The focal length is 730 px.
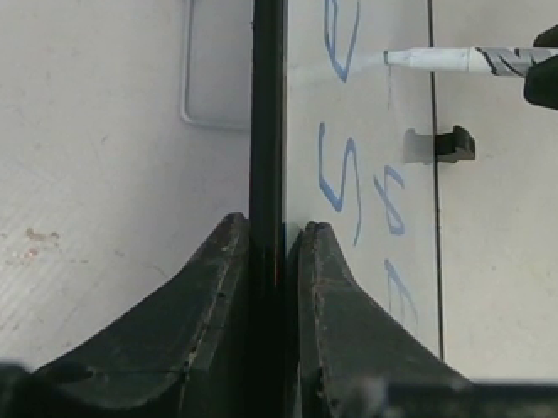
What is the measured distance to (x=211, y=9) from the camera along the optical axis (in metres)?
0.407

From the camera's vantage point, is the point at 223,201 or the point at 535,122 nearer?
the point at 223,201

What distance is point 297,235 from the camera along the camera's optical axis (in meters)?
0.136

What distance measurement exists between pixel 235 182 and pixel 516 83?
0.678 feet

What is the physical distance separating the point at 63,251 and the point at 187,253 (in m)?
0.062

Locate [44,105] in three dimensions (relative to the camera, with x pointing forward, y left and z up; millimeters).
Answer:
(370, 118, 53)

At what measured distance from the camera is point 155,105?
1.278ft

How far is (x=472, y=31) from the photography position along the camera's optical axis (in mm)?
466

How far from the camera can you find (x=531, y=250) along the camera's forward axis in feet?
1.496

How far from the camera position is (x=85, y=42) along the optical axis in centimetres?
38.2

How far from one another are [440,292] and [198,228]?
14.9 cm

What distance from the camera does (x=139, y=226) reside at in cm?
37.7

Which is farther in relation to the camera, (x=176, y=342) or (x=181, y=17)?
(x=181, y=17)

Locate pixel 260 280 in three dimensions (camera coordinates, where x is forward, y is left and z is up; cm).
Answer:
(12.1, 0.3, -1.2)

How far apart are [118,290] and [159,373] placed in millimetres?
305

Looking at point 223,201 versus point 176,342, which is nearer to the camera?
point 176,342

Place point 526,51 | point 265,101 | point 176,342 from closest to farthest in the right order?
point 176,342 → point 265,101 → point 526,51

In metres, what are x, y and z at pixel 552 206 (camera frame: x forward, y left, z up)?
(0.467, -0.177, 0.002)

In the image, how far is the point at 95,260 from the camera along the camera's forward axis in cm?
36.8

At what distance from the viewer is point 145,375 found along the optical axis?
7.4 cm

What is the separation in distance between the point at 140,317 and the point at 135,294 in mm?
285

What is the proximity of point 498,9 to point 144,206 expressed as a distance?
0.271m

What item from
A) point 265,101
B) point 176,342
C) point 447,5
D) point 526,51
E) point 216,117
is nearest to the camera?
point 176,342
